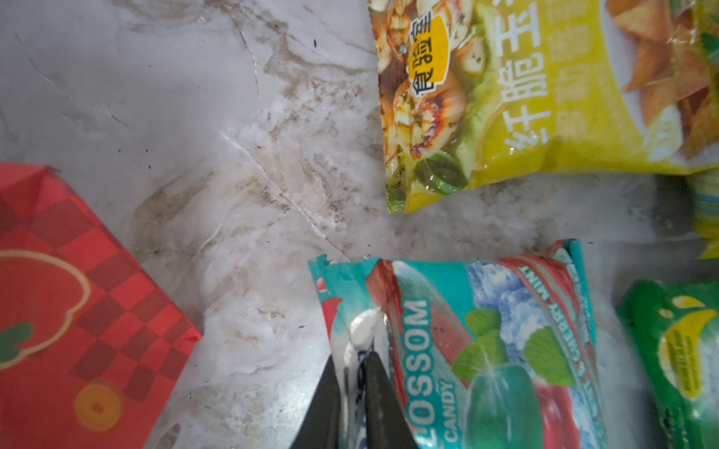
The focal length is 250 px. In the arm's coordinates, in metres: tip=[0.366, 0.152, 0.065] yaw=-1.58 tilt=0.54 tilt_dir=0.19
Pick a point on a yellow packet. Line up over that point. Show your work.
Yellow packet: at (545, 97)
Going straight down, the gripper lands at: (351, 366)
Error right in the picture ≈ 0.078 m
Error up in the picture ≈ 0.097 m
Picture right, in the arm's axes = (cos(yaw), sin(yaw)) = (cos(-1.58), sin(-1.58)) = (-0.009, -1.000)
Picture up, in the arm's axes = (-sin(yaw), cos(yaw)) = (1.000, -0.009)
Move = error right · picture right + error up · picture up = 0.078 · (-0.009, -1.000) + 0.097 · (1.000, -0.009) = (0.096, -0.079) m
New position = tip + move = (0.366, 0.152) + (0.096, -0.079) = (0.462, 0.073) m
Length of the move = √(0.096² + (-0.079)²) = 0.124 m
Already lined up (within 0.02 m)? 0.124 ≥ 0.02, so no
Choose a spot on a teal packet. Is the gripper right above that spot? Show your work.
Teal packet: at (486, 330)
Going straight down, the gripper lands at: (351, 366)
Error right in the picture ≈ 0.053 m
Error up in the picture ≈ 0.010 m
Picture right, in the arm's axes = (cos(yaw), sin(yaw)) = (cos(-1.58), sin(-1.58)) = (-0.009, -1.000)
Picture up, in the arm's axes = (-sin(yaw), cos(yaw)) = (1.000, -0.009)
Move = error right · picture right + error up · picture up = 0.053 · (-0.009, -1.000) + 0.010 · (1.000, -0.009) = (0.010, -0.053) m
New position = tip + move = (0.366, 0.152) + (0.010, -0.053) = (0.376, 0.099) m
Length of the move = √(0.010² + (-0.053)²) = 0.054 m
Lined up (within 0.02 m)? 0.054 ≥ 0.02, so no
